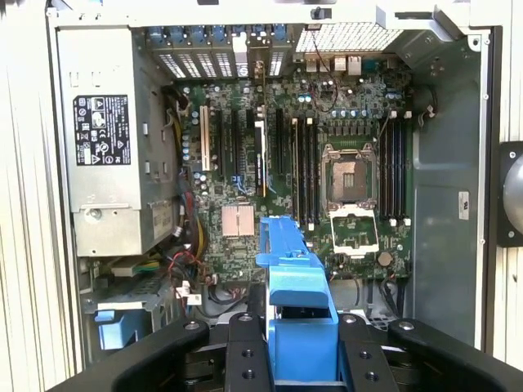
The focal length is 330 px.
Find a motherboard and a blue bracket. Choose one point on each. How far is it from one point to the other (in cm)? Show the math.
Motherboard: at (311, 147), depth ≈ 45.2 cm
Blue bracket: at (302, 343), depth ≈ 10.4 cm
Difference in the image plane ≈ 13.3 cm
Depth difference = 45.2 − 10.4 = 34.8 cm
Total distance = √(difference in the image plane² + depth difference²) = √(13.3² + 34.8²) = 37.3 cm
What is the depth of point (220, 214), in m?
0.46
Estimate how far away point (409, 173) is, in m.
0.46
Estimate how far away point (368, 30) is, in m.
0.32
